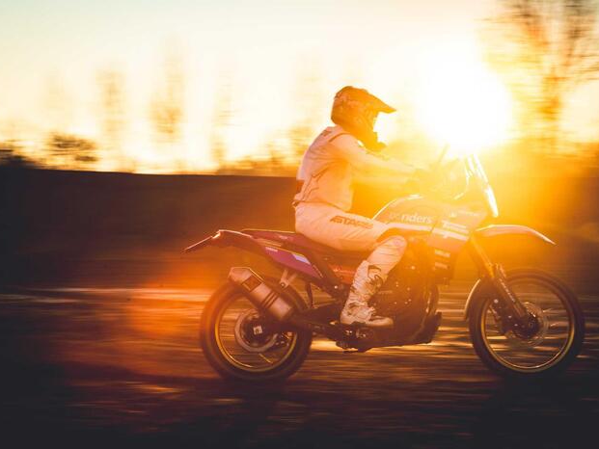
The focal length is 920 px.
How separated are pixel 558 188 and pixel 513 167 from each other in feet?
12.3

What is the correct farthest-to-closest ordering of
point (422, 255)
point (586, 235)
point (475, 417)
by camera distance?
1. point (586, 235)
2. point (422, 255)
3. point (475, 417)

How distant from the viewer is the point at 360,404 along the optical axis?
6139 mm

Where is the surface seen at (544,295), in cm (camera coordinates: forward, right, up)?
(697, 185, -54)

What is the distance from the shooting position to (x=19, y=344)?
843 cm

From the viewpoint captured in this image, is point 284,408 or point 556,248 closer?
point 284,408

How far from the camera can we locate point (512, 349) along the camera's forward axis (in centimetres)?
706

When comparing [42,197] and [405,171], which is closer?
[405,171]

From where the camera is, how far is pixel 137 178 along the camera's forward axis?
715 inches

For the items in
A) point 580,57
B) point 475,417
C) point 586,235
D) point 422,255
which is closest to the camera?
point 475,417

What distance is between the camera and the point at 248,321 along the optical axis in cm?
685

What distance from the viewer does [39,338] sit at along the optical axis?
873 cm

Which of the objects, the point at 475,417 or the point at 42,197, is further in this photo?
the point at 42,197

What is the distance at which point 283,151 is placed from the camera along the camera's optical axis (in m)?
22.0

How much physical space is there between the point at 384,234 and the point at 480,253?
2.61ft

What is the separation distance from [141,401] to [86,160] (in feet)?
56.5

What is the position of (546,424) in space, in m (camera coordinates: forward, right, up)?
(5.63, 1.51, -1.22)

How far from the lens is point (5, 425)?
219 inches

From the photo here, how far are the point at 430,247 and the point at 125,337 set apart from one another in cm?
344

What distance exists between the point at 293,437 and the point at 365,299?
1.68 metres

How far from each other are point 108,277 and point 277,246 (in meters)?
7.83

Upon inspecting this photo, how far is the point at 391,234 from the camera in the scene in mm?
6817

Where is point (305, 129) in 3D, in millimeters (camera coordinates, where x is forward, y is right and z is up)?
(22345, 141, 2309)
